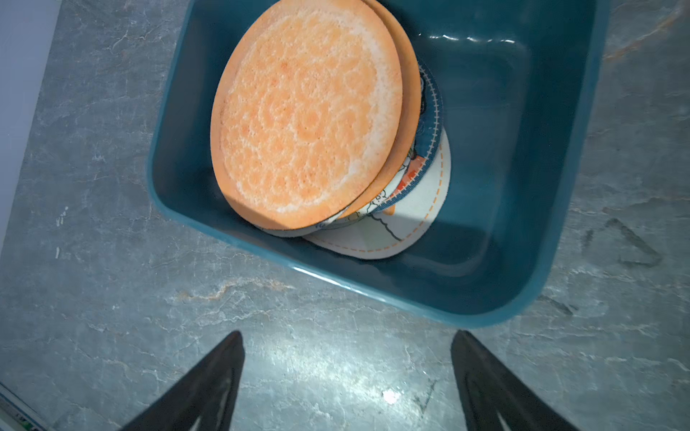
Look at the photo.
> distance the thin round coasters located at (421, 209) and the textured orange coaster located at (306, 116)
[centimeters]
They're about 13.4 cm apart.
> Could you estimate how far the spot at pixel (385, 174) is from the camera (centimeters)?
Close to 21.5 cm.
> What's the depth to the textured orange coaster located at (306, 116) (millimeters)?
Looks like 219 mm.
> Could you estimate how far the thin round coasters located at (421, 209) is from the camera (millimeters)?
229 mm from the camera.
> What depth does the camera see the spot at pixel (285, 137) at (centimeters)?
That's 22.8 cm.
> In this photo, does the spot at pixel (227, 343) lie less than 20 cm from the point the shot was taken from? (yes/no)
Yes
